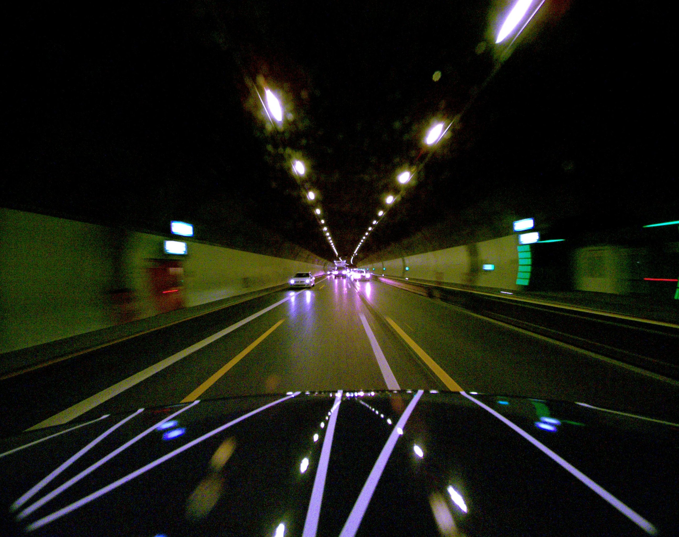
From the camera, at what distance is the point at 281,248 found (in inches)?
993

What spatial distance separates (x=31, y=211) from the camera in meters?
5.26

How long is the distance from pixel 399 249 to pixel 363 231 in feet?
23.7

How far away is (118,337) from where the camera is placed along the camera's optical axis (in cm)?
632

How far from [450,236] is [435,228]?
171 cm

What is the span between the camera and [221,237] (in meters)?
13.2

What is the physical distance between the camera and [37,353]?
526cm

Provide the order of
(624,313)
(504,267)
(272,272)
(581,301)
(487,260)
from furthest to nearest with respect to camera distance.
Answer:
(272,272) > (487,260) > (504,267) > (581,301) > (624,313)

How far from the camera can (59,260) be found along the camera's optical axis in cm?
603

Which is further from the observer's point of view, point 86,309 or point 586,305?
point 586,305

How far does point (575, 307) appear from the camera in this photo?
8552 millimetres

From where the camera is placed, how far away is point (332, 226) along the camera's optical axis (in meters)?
33.8

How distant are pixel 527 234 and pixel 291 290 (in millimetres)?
15999

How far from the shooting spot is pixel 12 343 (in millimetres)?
5018

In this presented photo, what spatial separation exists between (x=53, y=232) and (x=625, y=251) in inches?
711

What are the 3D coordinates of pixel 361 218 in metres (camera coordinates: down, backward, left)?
(-6.68, -30.09, -2.67)

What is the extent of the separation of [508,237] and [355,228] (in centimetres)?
2612

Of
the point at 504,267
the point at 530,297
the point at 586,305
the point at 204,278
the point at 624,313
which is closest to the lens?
the point at 624,313

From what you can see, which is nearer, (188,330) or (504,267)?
(188,330)

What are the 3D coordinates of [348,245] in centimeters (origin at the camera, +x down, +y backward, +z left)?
(-712, -6493, -212)

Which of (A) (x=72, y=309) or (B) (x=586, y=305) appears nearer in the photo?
(A) (x=72, y=309)

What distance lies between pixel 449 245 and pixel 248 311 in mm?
17489

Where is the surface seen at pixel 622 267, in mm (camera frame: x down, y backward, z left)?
(-127, -9133, -10790)
